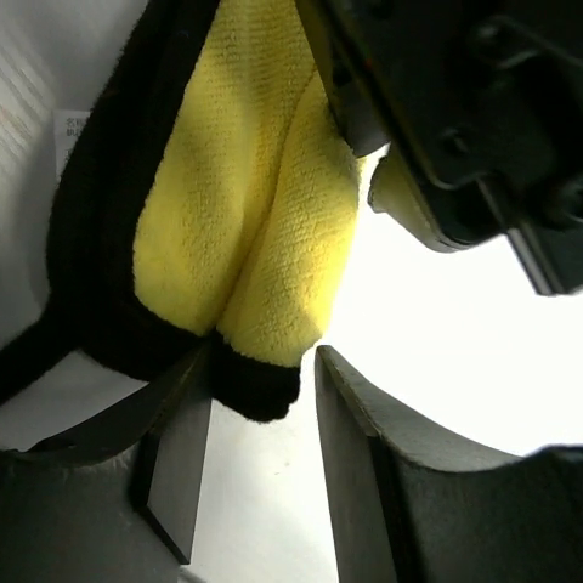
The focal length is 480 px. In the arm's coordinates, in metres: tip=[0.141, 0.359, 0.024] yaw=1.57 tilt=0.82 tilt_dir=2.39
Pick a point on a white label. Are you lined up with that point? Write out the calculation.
White label: at (69, 122)
Going straight down, the gripper lands at: (260, 356)
Error right in the picture ≈ -0.046 m
Error up in the picture ≈ 0.068 m
Picture right, in the arm's axes = (cos(yaw), sin(yaw)) = (cos(1.57), sin(1.57)) = (0.001, 1.000)
Picture up, in the arm's axes = (-sin(yaw), cos(yaw)) = (-1.000, 0.001)
Move = error right × picture right + error up × picture up = -0.046 × (0.001, 1.000) + 0.068 × (-1.000, 0.001) = (-0.068, -0.046) m
Goal = tip + move = (0.141, 0.359) + (-0.068, -0.046) = (0.073, 0.313) m
Distance to move = √((-0.068)² + (-0.046)²) = 0.082 m
Lined up (within 0.02 m)? 0.082 ≥ 0.02, so no
